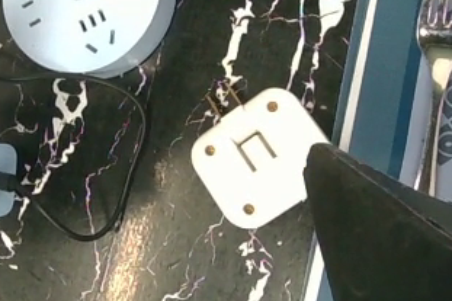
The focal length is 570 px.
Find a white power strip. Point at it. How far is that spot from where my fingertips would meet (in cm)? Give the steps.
Where the fingertips would meet: at (139, 157), depth ≈ 14.9 cm
White power strip: at (249, 160), depth ≈ 29.3 cm
Forward = object depth - fingertip depth = 29.3 - 14.9 = 14.4 cm
Right of the fingertips ≈ 5.5 cm
Down from the fingertips ≈ 2.0 cm
Distance = √(forward² + right² + down²) = √(14.4² + 5.5² + 2.0²) = 15.5 cm
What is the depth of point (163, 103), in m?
0.331
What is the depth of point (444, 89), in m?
0.274
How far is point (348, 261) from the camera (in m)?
0.119
